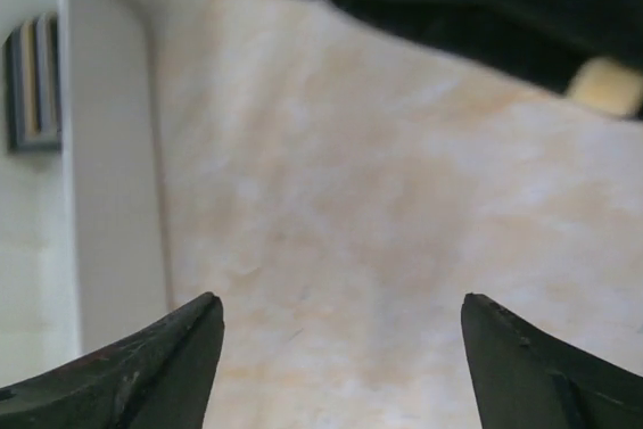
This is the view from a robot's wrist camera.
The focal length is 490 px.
the white tray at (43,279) forward separation from fingertips along the gripper's pointing direction: 11.3 centimeters.
lateral correction for the white tray: Left.
